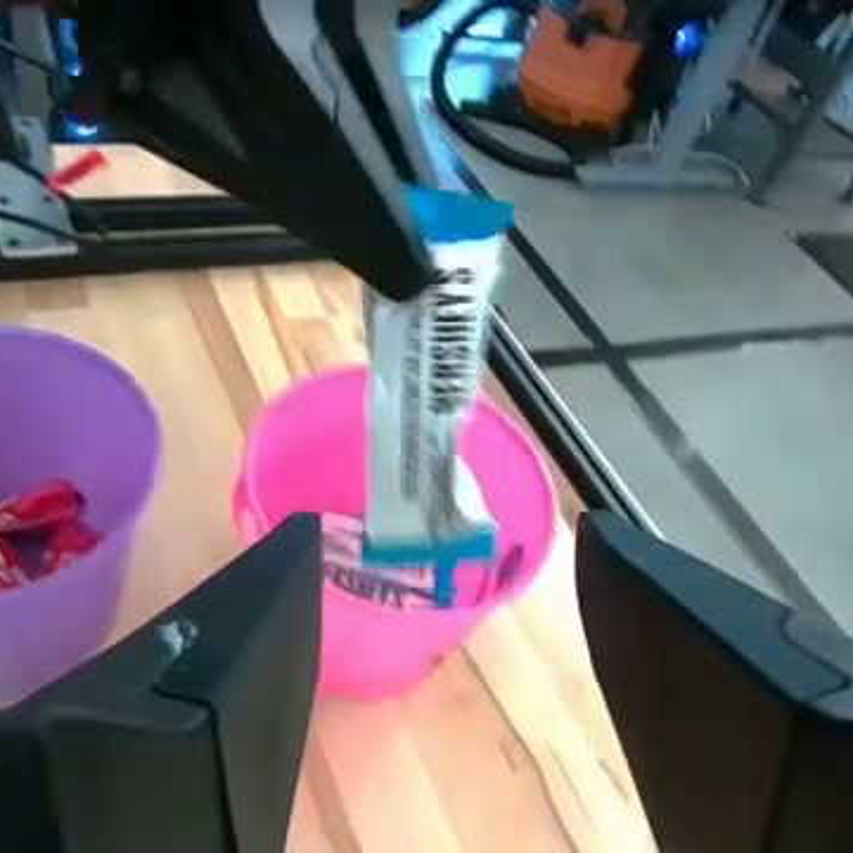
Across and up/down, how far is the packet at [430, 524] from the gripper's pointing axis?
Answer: 0.003m left, then 0.028m down.
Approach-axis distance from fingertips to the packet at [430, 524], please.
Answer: 0.061m.
